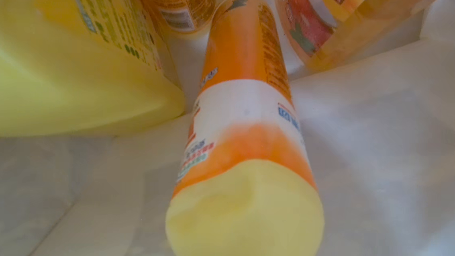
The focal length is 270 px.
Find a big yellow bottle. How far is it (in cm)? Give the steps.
Pixel: (254, 158)
Edge pixels: (174, 193), (317, 193)
Apparent size = 317 - 174 = 143 px
Real size: about 5.1 cm
Depth = focal length * real size / apparent size = 270 * 5.1 / 143 = 9.6 cm
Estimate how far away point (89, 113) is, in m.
0.13
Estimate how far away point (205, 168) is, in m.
0.10
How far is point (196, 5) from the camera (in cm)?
19.7
